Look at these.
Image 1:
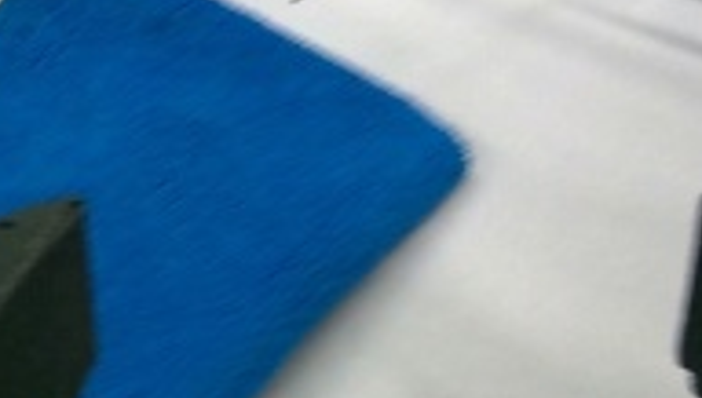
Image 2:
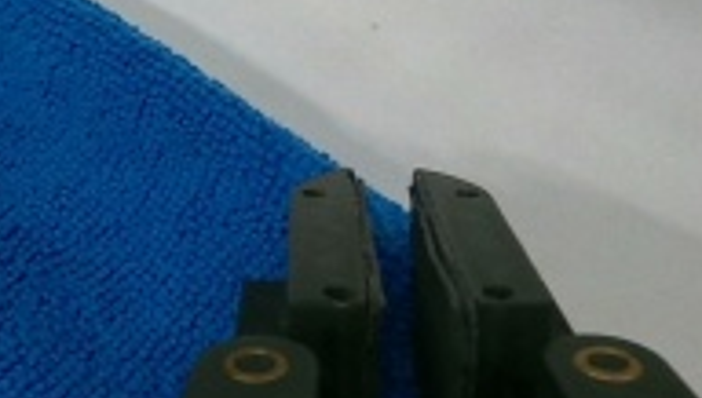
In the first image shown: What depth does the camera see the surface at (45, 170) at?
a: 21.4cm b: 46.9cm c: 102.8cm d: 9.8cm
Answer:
a
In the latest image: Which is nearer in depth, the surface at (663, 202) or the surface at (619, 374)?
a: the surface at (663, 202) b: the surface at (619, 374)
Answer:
b
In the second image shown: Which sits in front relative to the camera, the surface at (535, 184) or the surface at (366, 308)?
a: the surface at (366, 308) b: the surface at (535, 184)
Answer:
a
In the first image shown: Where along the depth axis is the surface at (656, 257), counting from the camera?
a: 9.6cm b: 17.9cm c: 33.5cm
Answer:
b
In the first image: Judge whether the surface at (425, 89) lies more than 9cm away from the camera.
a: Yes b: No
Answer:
a
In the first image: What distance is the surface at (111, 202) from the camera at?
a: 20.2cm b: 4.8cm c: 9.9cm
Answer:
a
